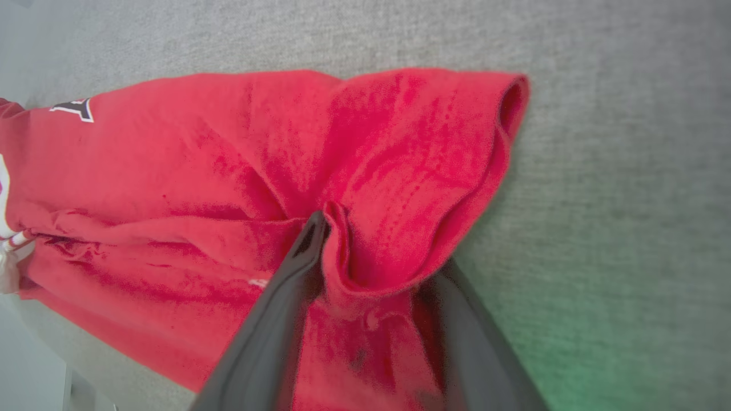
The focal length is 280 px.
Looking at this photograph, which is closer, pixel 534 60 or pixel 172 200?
pixel 534 60

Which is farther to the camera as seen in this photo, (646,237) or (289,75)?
(289,75)

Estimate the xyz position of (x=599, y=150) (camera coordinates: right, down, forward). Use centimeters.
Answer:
(6.3, -1.4, 7.3)

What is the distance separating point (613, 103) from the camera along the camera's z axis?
7.2cm

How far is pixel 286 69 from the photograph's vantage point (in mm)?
115

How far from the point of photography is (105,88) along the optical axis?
181mm

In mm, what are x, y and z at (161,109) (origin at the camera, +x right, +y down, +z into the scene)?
(-102, -47, 141)

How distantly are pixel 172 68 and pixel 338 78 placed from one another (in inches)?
4.19

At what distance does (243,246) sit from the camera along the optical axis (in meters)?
0.11

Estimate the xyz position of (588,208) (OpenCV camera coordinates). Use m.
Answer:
(0.060, 0.002, 0.073)

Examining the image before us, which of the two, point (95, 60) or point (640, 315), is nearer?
point (640, 315)

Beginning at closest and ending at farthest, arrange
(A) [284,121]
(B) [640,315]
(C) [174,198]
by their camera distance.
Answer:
1. (B) [640,315]
2. (A) [284,121]
3. (C) [174,198]

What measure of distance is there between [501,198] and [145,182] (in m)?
0.17

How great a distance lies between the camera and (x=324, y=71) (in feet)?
0.35

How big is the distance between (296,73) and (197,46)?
0.07m

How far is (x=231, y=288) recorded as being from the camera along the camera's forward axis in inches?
4.86

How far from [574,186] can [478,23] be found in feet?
0.19

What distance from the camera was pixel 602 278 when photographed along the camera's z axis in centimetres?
7.1

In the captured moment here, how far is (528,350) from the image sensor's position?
78 mm

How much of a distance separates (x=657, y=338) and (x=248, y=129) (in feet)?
0.47

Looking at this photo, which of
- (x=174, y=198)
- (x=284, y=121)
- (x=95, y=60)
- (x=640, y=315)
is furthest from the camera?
(x=95, y=60)

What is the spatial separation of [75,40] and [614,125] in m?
0.35

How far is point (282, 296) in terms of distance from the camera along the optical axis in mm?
73
